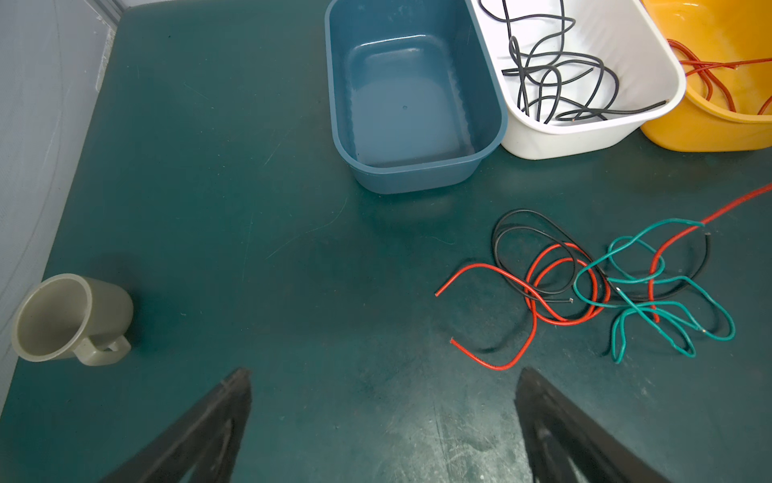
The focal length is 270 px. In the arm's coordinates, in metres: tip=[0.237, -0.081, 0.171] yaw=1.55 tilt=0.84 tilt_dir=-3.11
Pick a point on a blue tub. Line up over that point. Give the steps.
Blue tub: at (416, 99)
Going straight down, the gripper lands at: (388, 362)
Error right in the picture: about 0.041 m
Error up in the picture: about 0.280 m
Picture right, in the arm's axes = (cos(yaw), sin(yaw)) = (cos(1.55), sin(1.55)) = (0.021, 1.000)
Picture up, in the arm's axes = (-sin(yaw), cos(yaw)) = (-1.000, 0.021)
Move = error right * picture right + error up * picture up = 0.041 * (0.021, 1.000) + 0.280 * (-1.000, 0.021) = (-0.279, 0.047) m
Goal = tip + move = (0.237, -0.081) + (-0.279, 0.047) = (-0.042, -0.034) m
Distance to move = sqrt((-0.279)^2 + 0.047^2) = 0.283 m
Lined up to begin with (within 0.02 m)? 0.283 >= 0.02, so no
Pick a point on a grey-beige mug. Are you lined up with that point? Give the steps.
Grey-beige mug: at (73, 316)
Going straight down, the gripper lands at: (388, 362)
Error right in the picture: about -0.304 m
Error up in the picture: about 0.040 m
Picture right, in the arm's axes = (cos(yaw), sin(yaw)) = (cos(1.55), sin(1.55)) = (0.021, 1.000)
Picture up, in the arm's axes = (-sin(yaw), cos(yaw)) = (-1.000, 0.021)
Move = error right * picture right + error up * picture up = -0.304 * (0.021, 1.000) + 0.040 * (-1.000, 0.021) = (-0.046, -0.303) m
Goal = tip + move = (0.237, -0.081) + (-0.046, -0.303) = (0.191, -0.384) m
Distance to move = sqrt((-0.046)^2 + (-0.303)^2) = 0.306 m
Lined up (within 0.02 m)? 0.306 >= 0.02, so no
